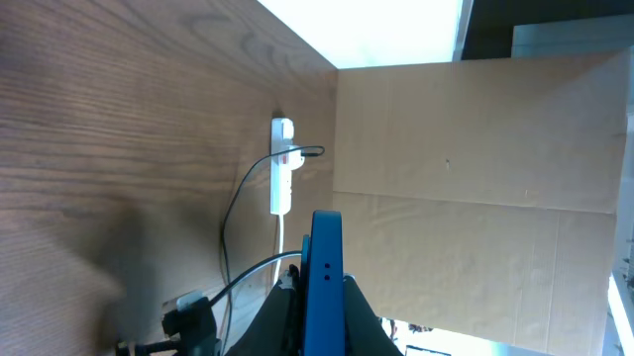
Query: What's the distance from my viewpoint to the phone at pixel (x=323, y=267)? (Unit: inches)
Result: 3.2 in
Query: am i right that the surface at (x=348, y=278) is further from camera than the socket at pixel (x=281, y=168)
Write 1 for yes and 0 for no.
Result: 0
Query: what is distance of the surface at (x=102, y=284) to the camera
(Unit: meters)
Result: 0.348 m
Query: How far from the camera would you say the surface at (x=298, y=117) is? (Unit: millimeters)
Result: 802 mm
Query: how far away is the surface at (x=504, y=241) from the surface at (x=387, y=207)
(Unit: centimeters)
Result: 33.6 cm
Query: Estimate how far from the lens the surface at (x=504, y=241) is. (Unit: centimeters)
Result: 89.2 cm
